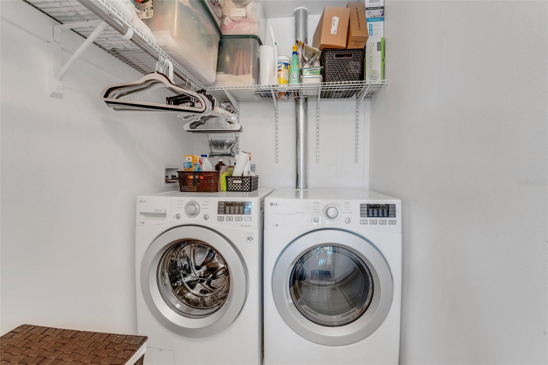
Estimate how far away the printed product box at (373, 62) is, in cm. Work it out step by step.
Opposite edges: (374, 37), (374, 81)
Physical size ≈ 30.1 cm
Size in pixels = 81 − 37 = 44 px
Focal length ≈ 230 px
Distance = focal length × physical size ÷ size in pixels = 230 × 30.1 ÷ 44 = 157.3 cm
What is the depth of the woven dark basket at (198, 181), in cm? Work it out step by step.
Opposite edges: (178, 181), (218, 181)
Physical size ≈ 26.0 cm
Size in pixels = 218 − 178 = 40 px
Distance = focal length × physical size ÷ size in pixels = 230 × 26.0 ÷ 40 = 149.5 cm
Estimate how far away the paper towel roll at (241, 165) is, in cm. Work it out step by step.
Opposite edges: (245, 151), (238, 176)
Physical size ≈ 17.3 cm
Size in pixels = √((245 − 238)² + (176 − 151)²) = 26 px
Distance = focal length × physical size ÷ size in pixels = 230 × 17.3 ÷ 26 = 153.0 cm
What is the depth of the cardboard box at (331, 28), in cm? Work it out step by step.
Opposite edges: (331, 5), (331, 49)
Physical size ≈ 29.5 cm
Size in pixels = 49 − 5 = 44 px
Distance = focal length × physical size ÷ size in pixels = 230 × 29.5 ÷ 44 = 154.2 cm
